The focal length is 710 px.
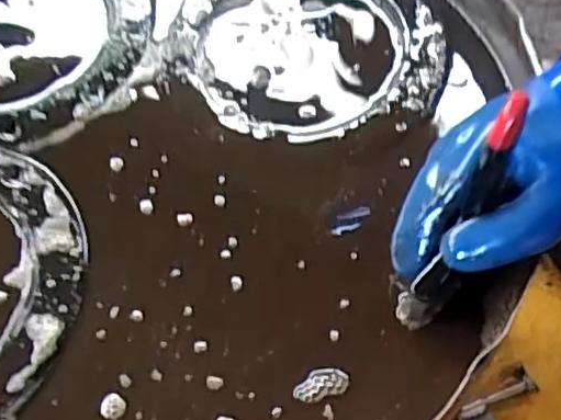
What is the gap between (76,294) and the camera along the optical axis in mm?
471

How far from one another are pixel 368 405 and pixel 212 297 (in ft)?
0.400

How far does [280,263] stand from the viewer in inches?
18.51

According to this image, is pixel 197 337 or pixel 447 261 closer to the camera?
pixel 447 261

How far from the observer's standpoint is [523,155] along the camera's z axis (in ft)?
1.241

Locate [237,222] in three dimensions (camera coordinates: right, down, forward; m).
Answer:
(-0.028, 0.009, 0.487)

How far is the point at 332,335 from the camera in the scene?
1.432 ft

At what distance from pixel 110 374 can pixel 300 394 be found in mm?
116

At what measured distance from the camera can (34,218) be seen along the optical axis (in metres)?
0.501

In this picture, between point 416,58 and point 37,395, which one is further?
point 416,58

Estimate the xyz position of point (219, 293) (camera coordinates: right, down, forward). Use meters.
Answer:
(-0.038, 0.054, 0.461)

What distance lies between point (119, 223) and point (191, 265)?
63 millimetres

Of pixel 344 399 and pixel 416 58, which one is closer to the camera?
pixel 344 399

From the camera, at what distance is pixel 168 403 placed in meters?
0.428

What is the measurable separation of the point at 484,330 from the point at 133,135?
28.9cm

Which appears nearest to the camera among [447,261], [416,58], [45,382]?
[447,261]

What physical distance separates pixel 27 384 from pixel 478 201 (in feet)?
0.949

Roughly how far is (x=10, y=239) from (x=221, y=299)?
5.90 inches

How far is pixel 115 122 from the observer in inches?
21.54

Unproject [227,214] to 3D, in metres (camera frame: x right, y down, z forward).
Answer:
(-0.035, 0.003, 0.492)

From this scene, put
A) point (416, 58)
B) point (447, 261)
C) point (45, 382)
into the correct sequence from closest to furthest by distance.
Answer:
point (447, 261), point (45, 382), point (416, 58)

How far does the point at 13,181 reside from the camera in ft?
1.714

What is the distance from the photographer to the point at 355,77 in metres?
0.543
